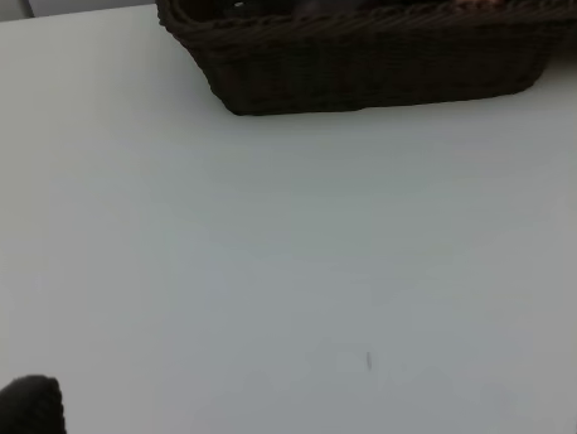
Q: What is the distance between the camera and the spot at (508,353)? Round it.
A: 0.44m
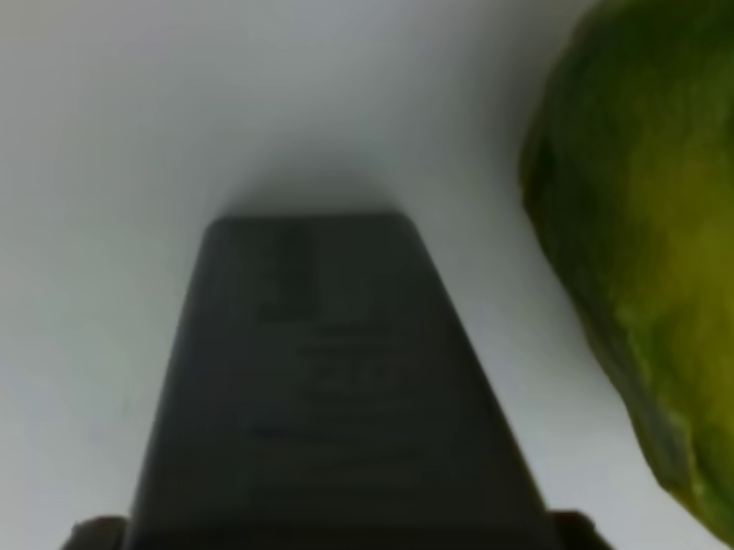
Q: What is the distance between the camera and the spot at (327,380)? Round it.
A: 0.12m
